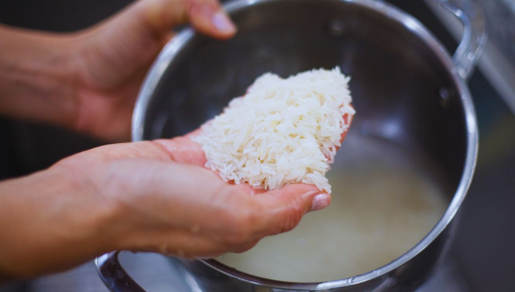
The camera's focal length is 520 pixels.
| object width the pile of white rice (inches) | 3.0 |
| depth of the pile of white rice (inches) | 11.4 |
